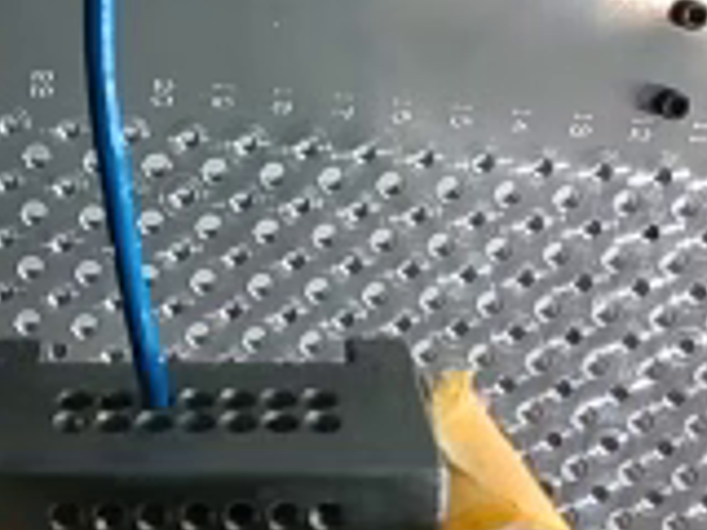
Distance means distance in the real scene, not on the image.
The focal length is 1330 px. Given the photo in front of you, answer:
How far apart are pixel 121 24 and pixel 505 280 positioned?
159mm

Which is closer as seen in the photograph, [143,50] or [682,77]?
[143,50]

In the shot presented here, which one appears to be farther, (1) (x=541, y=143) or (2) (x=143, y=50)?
(1) (x=541, y=143)

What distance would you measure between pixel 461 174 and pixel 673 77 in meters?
0.075

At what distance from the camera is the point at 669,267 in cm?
47.9

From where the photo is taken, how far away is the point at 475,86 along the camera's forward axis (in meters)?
0.447

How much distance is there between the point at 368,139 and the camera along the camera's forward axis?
1.472ft

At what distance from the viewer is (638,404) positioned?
0.494m

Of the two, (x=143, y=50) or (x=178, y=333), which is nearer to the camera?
(x=143, y=50)

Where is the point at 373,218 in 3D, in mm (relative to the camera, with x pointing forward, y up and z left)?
(458, 16, -7)

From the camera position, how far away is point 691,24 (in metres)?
0.446

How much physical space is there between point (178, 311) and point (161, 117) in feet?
0.232

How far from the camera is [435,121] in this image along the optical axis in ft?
1.475

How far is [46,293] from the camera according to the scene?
45.1cm

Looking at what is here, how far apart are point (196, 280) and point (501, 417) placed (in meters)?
0.121

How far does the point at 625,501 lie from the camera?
1.662ft

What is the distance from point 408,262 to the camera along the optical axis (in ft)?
1.532

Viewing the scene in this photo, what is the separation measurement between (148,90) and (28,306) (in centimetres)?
8.7

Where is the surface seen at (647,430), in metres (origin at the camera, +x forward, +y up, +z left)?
(0.499, -0.059, -0.104)

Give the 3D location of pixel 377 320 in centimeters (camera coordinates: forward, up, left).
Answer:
(47.1, -1.9, -0.8)

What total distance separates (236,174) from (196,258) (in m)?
0.033
